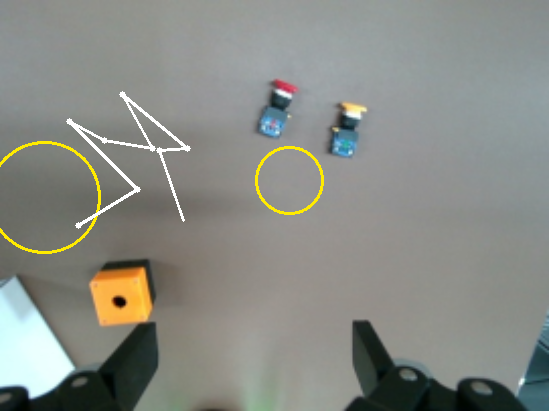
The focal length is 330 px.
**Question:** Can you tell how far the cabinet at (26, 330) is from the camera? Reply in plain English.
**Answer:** It's roughly 51.0 cm from the lens.

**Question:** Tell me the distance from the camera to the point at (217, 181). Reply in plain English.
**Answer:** Close to 52.1 cm.

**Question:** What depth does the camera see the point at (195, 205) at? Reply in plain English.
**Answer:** 52.9 cm from the camera.

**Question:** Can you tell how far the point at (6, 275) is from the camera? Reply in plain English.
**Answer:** Approximately 53.1 cm.

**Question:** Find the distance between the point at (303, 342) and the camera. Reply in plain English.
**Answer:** The point at (303, 342) sits about 63.2 cm away.

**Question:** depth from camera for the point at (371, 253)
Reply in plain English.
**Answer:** Somewhere near 58.9 cm.

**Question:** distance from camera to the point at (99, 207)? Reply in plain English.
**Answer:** Approximately 51.3 cm.

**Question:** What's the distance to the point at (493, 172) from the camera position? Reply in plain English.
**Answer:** Its depth is about 56.4 cm.

